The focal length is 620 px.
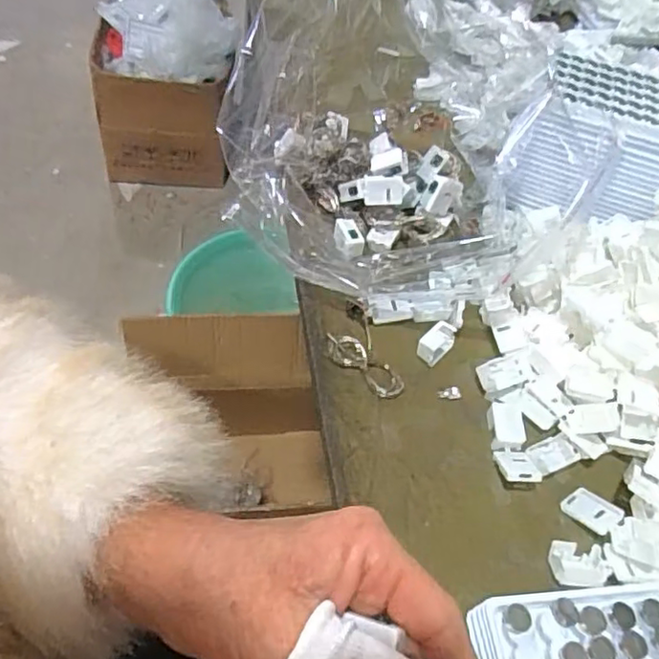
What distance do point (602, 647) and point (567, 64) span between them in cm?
39.9

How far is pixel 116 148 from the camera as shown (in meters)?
1.397

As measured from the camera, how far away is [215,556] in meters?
0.225

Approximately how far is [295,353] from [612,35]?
0.582 metres

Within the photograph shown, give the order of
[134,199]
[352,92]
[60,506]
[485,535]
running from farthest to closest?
[134,199] > [352,92] > [485,535] > [60,506]

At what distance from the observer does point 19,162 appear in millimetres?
1544

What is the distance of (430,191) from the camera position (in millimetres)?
442

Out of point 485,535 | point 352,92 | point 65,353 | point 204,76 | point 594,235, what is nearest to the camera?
point 65,353

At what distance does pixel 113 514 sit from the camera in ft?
0.781

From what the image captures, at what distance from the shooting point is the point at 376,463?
35.0 cm

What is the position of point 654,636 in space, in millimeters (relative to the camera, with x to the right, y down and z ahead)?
(145, 136, 284)

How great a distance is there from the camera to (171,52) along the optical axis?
1.219 metres

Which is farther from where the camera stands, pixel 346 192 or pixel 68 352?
pixel 346 192

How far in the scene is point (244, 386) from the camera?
0.975 meters

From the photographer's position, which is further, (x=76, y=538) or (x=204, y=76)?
(x=204, y=76)

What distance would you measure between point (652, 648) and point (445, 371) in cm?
17.3

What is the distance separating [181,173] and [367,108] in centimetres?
102.5

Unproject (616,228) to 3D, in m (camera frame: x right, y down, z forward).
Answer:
(0.200, -0.071, 0.424)

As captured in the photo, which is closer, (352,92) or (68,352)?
(68,352)

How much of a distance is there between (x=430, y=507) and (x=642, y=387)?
143 millimetres

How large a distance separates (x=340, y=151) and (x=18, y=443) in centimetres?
32.0

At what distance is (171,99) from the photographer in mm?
1303

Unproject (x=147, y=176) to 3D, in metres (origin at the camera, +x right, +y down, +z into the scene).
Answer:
(-0.429, -0.363, 1.448)
